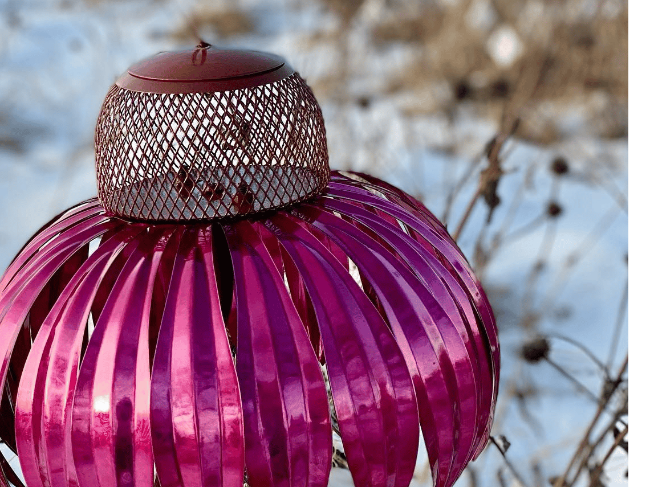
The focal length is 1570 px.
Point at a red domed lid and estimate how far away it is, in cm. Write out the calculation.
Location: (204, 70)
Edge pixels: (116, 81), (289, 66)
Apparent span = √((289 − 116)² + (81 − 66)²) = 174 px
Actual span ≈ 10.5 cm
Depth = focal length × actual span / apparent span = 1570 × 10.5 / 174 = 94.7 cm
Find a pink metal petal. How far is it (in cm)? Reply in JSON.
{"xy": [198, 403], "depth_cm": 86.2}
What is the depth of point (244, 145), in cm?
92.3
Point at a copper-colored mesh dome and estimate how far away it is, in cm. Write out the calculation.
Location: (208, 138)
Edge pixels: (94, 148), (323, 127)
Apparent span = √((323 − 94)² + (148 − 127)²) = 230 px
Actual span ≈ 13.7 cm
Depth = focal length × actual span / apparent span = 1570 × 13.7 / 230 = 93.5 cm
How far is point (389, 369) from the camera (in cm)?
88.4
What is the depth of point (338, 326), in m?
0.88
